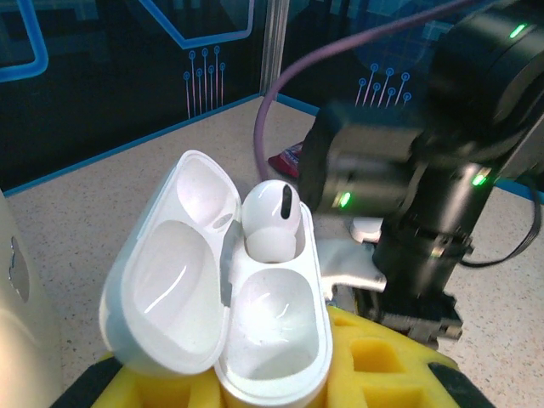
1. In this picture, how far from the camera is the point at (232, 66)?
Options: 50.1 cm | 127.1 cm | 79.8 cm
79.8 cm
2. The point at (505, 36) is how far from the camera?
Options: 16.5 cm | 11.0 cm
16.5 cm
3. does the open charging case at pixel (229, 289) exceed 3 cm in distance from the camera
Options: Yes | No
Yes
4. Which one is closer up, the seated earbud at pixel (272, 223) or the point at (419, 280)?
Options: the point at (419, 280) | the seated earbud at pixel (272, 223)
the seated earbud at pixel (272, 223)
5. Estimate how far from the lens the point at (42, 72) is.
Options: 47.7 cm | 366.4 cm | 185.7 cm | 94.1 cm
47.7 cm
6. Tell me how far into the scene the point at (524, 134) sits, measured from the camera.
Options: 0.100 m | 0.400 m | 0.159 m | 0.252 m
0.159 m
